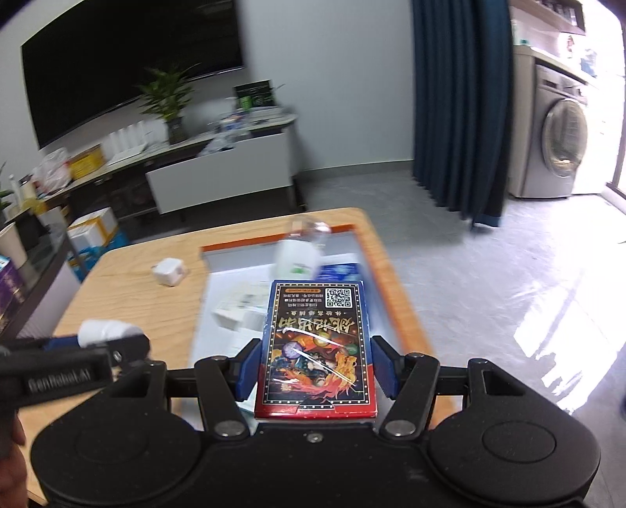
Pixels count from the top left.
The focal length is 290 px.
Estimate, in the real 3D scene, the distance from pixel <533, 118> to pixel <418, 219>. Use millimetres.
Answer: 911
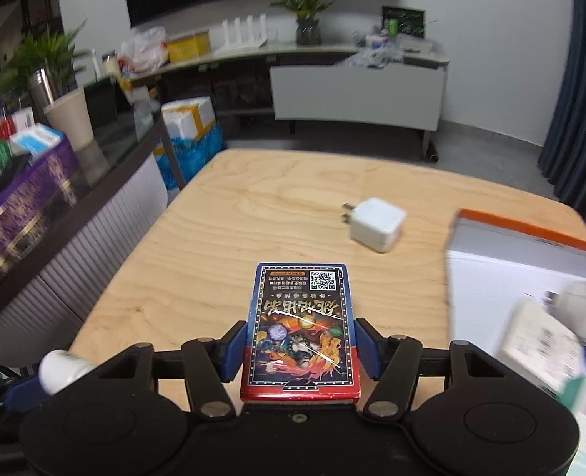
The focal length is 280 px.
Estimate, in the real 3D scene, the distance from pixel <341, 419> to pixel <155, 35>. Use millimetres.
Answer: 1608
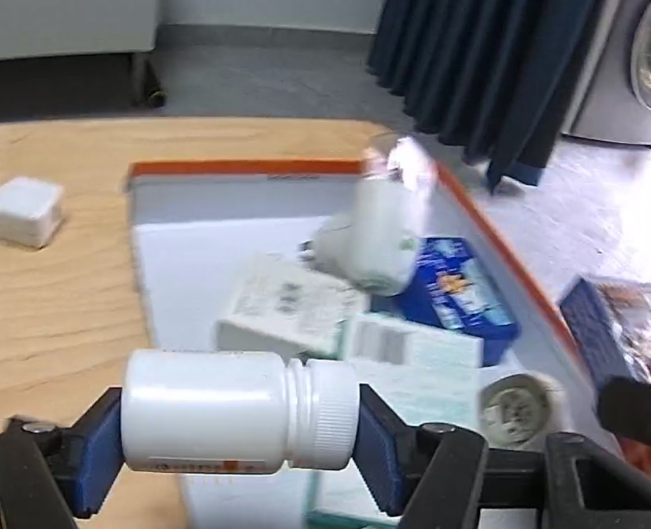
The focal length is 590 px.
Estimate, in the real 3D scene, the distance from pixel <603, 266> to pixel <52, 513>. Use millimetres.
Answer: 1383
